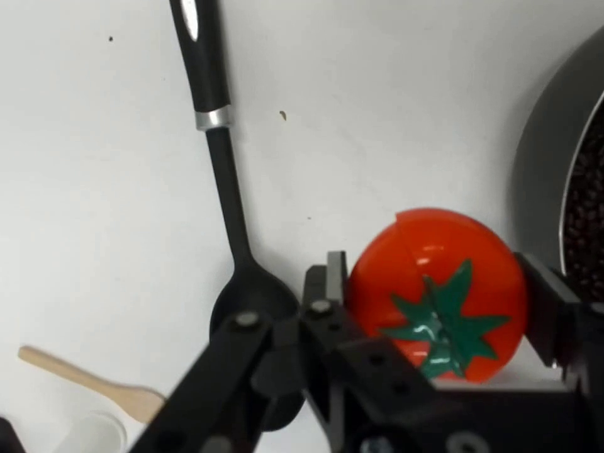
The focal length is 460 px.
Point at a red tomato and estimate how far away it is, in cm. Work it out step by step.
Position in the image: (442, 264)
Endpoints: (371, 242), (518, 345)
Size in pixels = √((518 - 371)² + (345 - 242)²) = 179 px
True size ≈ 5.5 cm
Distance = focal length × true size / size in pixels = 460 × 5.5 / 179 = 14.1 cm
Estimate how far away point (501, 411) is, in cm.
9.1
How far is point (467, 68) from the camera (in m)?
0.305
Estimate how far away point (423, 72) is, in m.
0.307
